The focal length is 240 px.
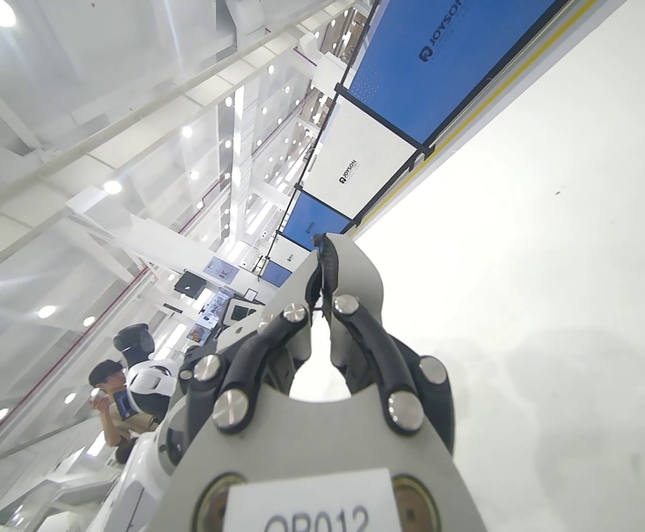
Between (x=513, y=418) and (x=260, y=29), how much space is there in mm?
9650

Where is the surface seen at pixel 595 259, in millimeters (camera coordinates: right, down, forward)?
(174, 3, 147)

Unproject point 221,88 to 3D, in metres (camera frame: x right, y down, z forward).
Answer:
(-2.730, -4.321, 5.823)

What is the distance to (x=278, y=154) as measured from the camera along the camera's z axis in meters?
7.367

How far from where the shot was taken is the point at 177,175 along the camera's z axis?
20.279 ft

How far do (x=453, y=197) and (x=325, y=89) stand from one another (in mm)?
8952

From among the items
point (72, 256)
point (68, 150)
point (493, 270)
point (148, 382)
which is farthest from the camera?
point (72, 256)

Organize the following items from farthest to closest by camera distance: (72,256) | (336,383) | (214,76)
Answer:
(214,76), (72,256), (336,383)

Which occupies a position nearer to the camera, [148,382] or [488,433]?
[488,433]

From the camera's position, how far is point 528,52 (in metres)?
1.504

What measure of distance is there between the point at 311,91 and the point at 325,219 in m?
6.422

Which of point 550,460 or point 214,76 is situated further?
point 214,76

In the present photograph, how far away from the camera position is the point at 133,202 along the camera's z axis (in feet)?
17.857

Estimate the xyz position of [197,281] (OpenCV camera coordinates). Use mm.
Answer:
(-3204, 671, 5555)

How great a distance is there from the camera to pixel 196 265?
548.6cm

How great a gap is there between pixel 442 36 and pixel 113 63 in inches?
255.91

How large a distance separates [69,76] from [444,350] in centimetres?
722.6

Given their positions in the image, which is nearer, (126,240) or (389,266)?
(389,266)

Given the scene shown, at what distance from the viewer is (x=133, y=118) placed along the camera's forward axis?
4.901 meters

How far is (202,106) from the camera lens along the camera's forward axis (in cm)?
552.3

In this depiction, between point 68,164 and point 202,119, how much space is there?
121.83 inches

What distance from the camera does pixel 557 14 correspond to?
54.61 inches

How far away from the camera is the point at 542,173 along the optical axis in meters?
0.215
